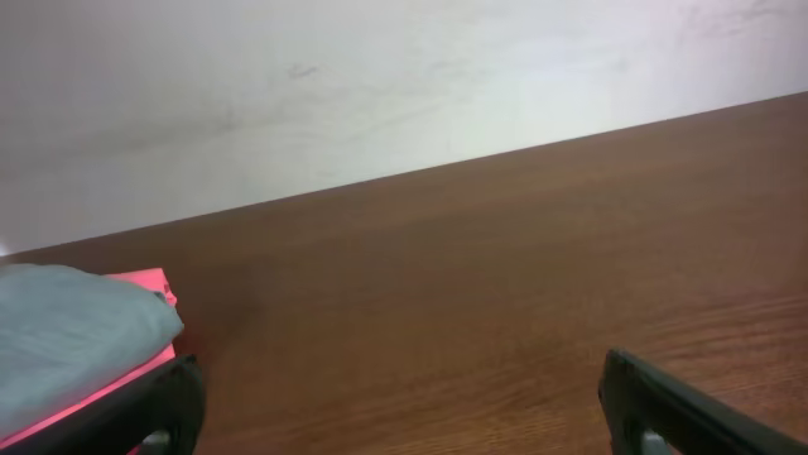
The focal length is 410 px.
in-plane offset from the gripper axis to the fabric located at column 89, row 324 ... 21.6 centimeters left, 10.9 centimeters down
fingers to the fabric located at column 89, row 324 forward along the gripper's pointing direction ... 14.9 centimeters
